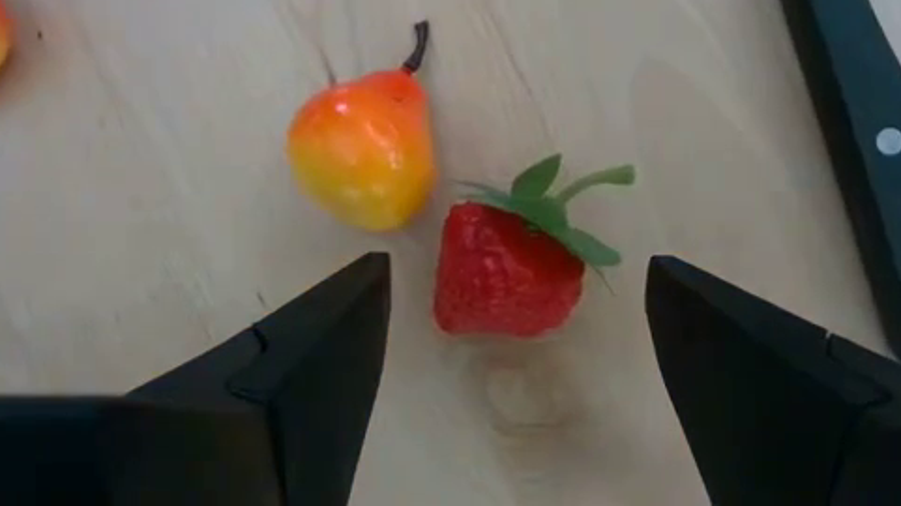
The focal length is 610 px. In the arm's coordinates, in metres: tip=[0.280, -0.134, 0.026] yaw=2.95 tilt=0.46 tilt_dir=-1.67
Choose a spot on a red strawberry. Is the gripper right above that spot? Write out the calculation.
Red strawberry: at (506, 267)
Where the gripper would land: (514, 277)
Error right in the picture ≈ -0.001 m
Error up in the picture ≈ 0.002 m
Picture right, in the arm's axes = (cos(yaw), sin(yaw)) = (cos(2.95), sin(2.95)) = (-0.982, 0.190)
Picture up, in the arm's axes = (-sin(yaw), cos(yaw)) = (-0.190, -0.982)
Move = error right × picture right + error up × picture up = -0.001 × (-0.982, 0.190) + 0.002 × (-0.190, -0.982) = (0.001, -0.002) m
Goal = tip + move = (0.280, -0.134) + (0.001, -0.002) = (0.281, -0.136) m
Distance to move = √(0.001² + (-0.002)²) = 0.002 m
Lined up (within 0.02 m)? 0.002 < 0.02, so yes
